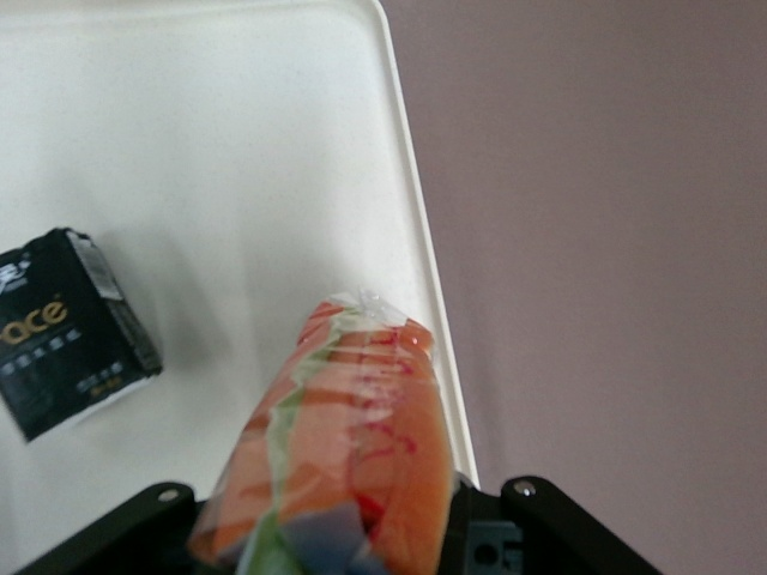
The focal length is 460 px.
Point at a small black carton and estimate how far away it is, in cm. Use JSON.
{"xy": [70, 330], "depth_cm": 18.6}
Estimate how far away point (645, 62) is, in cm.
26.4
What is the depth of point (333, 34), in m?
0.240
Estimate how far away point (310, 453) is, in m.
0.083
